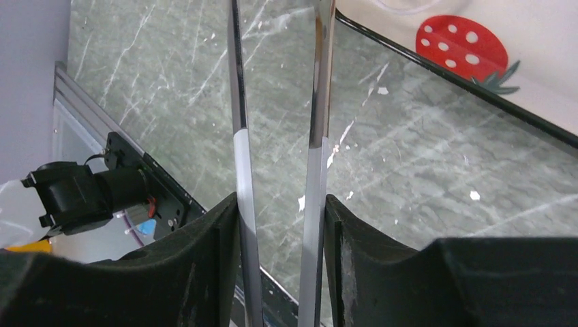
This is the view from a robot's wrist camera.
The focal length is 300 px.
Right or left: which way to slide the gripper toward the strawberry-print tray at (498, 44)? right
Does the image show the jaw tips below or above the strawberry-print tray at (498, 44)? below
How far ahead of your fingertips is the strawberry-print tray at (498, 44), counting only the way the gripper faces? ~11.2 centimetres
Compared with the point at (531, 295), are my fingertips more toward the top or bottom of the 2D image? top
